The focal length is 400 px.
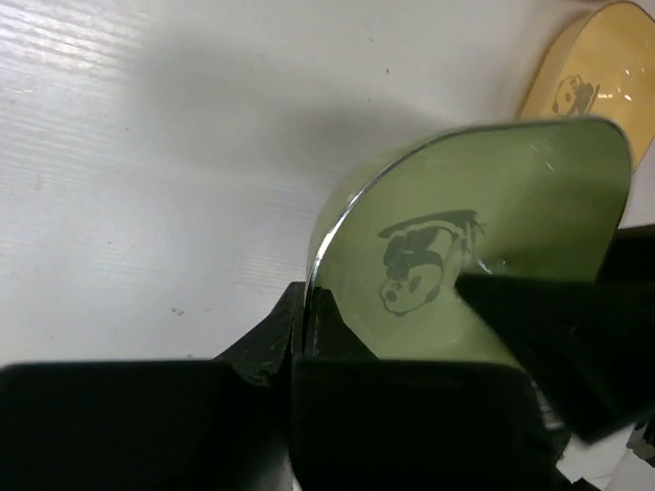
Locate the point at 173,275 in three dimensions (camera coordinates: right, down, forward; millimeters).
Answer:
(-105, 18, 272)

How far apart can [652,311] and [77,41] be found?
284 millimetres

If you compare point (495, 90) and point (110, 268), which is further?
point (495, 90)

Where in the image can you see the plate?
(481, 256)

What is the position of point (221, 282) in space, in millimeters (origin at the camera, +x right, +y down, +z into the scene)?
(-76, 24, 288)

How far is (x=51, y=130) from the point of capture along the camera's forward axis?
21.5 centimetres

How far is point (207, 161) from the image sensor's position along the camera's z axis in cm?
25.2

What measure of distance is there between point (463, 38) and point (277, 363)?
291mm

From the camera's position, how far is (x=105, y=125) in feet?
0.734

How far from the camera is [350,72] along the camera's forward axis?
0.868 feet

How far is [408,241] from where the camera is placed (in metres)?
0.165

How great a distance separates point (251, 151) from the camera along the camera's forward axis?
0.260 metres

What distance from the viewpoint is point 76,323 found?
0.260m

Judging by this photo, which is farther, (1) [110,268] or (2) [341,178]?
(2) [341,178]

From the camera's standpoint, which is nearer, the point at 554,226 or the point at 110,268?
the point at 554,226

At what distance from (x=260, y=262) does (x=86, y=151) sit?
128mm

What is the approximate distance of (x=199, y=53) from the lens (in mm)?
228

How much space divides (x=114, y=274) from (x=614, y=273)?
10.85 inches
